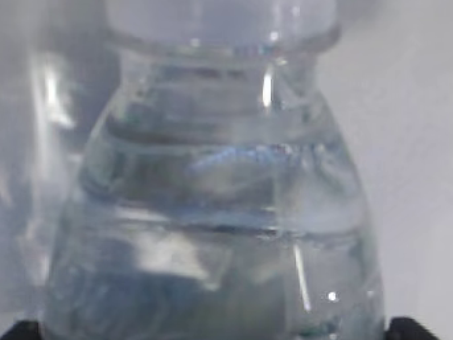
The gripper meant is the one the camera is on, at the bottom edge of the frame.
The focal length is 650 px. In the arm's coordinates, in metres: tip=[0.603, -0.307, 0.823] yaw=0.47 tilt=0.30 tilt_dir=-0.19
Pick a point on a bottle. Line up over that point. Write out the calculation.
Bottle: at (204, 180)
Spot straight below the gripper: (188, 274)
Error right in the picture ≈ 0.005 m
Error up in the picture ≈ 0.017 m
Picture right, in the arm's axes = (cos(yaw), sin(yaw)) = (cos(0.47), sin(0.47)) = (0.892, 0.453)
Picture up, in the arm's axes = (-sin(yaw), cos(yaw)) = (-0.453, 0.892)
Move = error right · picture right + error up · picture up = 0.005 · (0.892, 0.453) + 0.017 · (-0.453, 0.892) = (-0.003, 0.017) m
New position = tip + move = (0.603, -0.307) + (-0.003, 0.017) = (0.600, -0.290) m
Length of the move = √((-0.003)² + 0.017²) = 0.017 m
Lined up already (within 0.02 m)? 0.017 < 0.02, so yes
